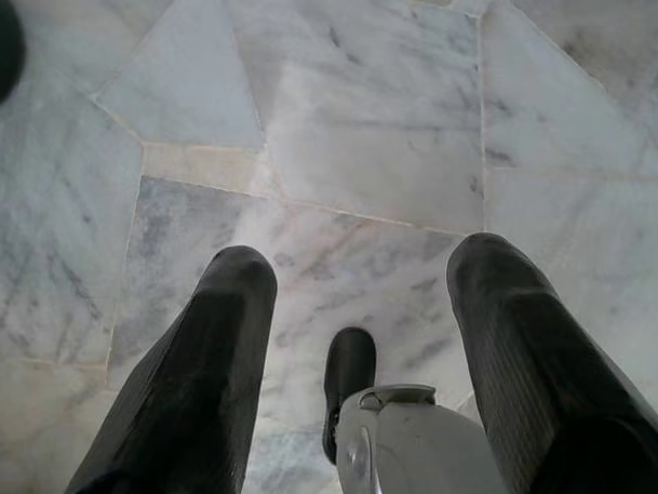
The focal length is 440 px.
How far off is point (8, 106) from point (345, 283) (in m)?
0.558

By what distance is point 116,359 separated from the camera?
643 millimetres

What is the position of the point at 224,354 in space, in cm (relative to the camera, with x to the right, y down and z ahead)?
(-1.5, 1.6, 6.4)

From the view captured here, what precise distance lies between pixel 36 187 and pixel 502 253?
730mm

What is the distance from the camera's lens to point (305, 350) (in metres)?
0.636

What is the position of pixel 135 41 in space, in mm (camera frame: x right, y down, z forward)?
(-282, -299, 644)

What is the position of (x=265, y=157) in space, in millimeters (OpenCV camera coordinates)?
(-92, -130, 640)

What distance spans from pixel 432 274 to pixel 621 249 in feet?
0.955

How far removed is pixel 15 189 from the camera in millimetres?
648

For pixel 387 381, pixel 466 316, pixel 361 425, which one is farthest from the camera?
pixel 387 381

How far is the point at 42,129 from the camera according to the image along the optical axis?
2.124 ft

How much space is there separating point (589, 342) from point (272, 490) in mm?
678

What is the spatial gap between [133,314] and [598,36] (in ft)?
2.623

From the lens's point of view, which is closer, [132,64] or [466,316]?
[466,316]

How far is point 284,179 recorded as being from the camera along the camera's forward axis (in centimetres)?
64.0

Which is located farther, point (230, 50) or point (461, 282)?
point (230, 50)

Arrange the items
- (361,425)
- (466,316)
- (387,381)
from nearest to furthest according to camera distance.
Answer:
(466,316) → (361,425) → (387,381)

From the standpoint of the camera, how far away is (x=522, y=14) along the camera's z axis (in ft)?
2.122

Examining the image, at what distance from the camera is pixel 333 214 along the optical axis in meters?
0.639

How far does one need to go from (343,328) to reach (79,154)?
462mm

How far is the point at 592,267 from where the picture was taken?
652 millimetres

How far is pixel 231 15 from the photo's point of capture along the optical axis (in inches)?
25.32
